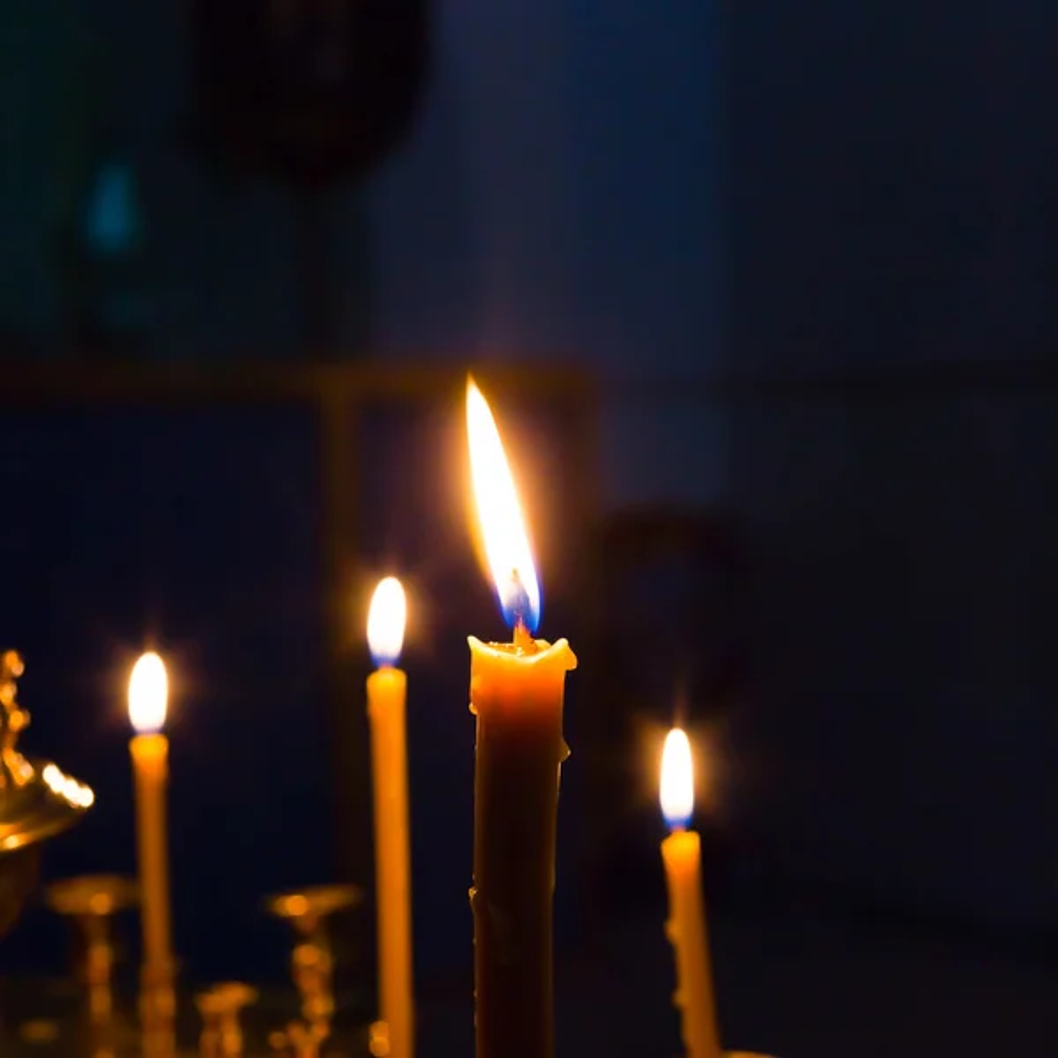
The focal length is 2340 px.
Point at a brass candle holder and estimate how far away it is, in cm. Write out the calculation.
Location: (96, 944)
Endpoints: (90, 875), (103, 1057)
Span in the image = √((103 − 90)² + (1057 − 875)²) = 182 px
Real span ≈ 4.2 cm
Distance = focal length × real span / span in the image = 2340 × 4.2 / 182 = 54.0 cm
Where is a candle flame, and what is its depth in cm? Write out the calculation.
Location: (501, 517)
Endpoints: (469, 379), (528, 630)
Span in the image = √((528 − 469)² + (630 − 379)²) = 258 px
Real span ≈ 4.2 cm
Distance = focal length × real span / span in the image = 2340 × 4.2 / 258 = 38.1 cm
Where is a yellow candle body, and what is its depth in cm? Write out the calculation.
Location: (152, 850)
Endpoints: (149, 736), (159, 977)
Span in the image = √((159 − 149)² + (977 − 736)²) = 241 px
Real span ≈ 5.0 cm
Distance = focal length × real span / span in the image = 2340 × 5.0 / 241 = 48.5 cm
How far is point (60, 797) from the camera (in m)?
0.44
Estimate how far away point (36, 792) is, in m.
0.44
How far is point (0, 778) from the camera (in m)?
0.44
